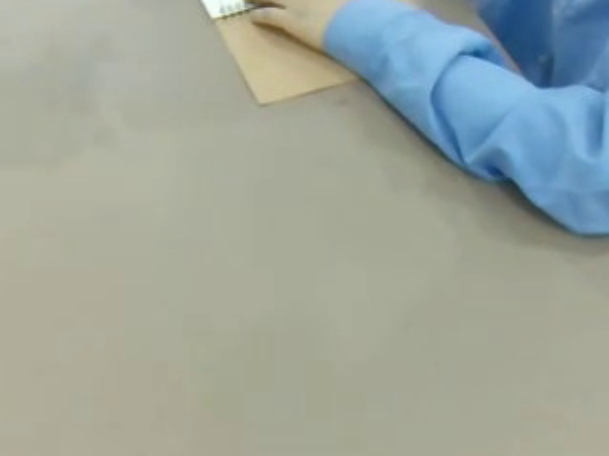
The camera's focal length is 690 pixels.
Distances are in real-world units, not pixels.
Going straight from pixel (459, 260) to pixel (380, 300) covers 7.5 cm.
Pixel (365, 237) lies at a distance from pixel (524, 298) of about 13.6 cm.
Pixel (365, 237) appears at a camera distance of 55.6 cm.
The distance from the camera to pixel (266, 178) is 58.9 cm.
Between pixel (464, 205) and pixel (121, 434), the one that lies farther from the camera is pixel (464, 205).
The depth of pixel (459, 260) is 54.6 cm.
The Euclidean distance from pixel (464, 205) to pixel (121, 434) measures 33.1 cm.
